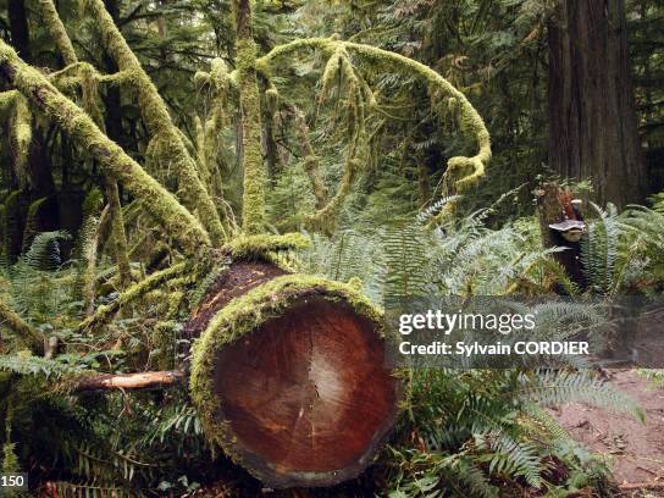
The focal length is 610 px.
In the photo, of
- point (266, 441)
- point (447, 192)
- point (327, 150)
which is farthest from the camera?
point (327, 150)

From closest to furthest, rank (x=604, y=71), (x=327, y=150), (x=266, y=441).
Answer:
(x=266, y=441), (x=604, y=71), (x=327, y=150)

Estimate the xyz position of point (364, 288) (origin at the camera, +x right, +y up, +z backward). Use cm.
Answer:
(19, -23, -353)

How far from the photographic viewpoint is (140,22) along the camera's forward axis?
12998 mm

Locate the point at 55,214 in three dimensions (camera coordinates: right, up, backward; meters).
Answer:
(-3.71, 0.47, -8.08)

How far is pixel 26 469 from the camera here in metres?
3.05

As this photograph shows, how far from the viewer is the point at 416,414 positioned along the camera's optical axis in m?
3.12

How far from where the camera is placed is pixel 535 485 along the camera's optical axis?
257 centimetres

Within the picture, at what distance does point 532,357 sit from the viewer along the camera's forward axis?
3161 mm

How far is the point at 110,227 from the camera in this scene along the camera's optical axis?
17.0ft

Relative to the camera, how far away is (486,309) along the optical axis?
11.1 ft

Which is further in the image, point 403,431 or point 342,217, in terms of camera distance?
point 342,217

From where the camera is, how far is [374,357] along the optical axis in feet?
9.50

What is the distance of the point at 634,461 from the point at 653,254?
1933 millimetres

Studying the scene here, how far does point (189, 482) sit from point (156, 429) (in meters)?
0.32

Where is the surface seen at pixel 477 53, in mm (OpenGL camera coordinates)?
(2027, 2725, -8528)

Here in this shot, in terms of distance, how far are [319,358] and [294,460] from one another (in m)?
0.47

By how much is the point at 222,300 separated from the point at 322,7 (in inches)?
321

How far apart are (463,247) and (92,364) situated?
2302 mm

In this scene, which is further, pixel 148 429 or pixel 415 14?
pixel 415 14

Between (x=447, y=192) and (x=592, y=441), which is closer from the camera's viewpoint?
(x=592, y=441)

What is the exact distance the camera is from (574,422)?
3.68 m

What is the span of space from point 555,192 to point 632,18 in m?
7.02
